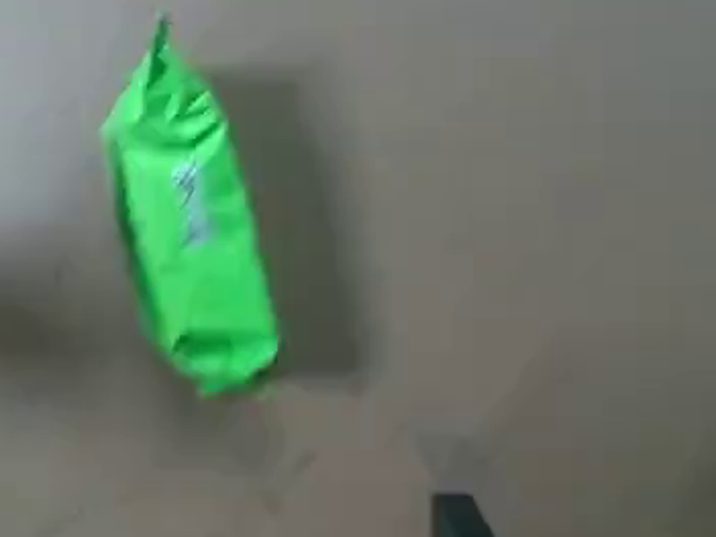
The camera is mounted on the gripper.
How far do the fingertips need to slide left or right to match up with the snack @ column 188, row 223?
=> Left 1.0 cm
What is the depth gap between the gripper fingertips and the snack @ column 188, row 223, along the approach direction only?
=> Approx. 9.6 cm
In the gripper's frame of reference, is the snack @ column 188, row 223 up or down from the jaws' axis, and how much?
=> Up 4.4 cm
